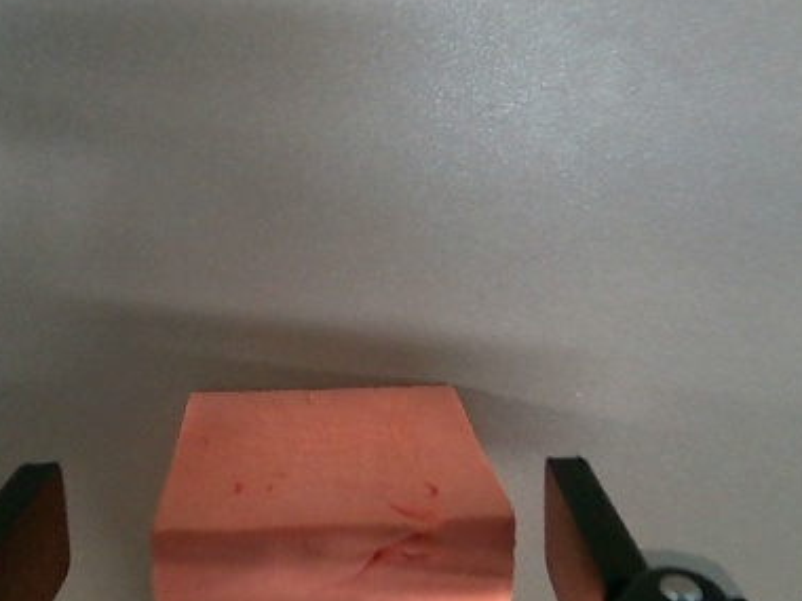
From the end effector fingertips to the orange block it is 3 centimeters.
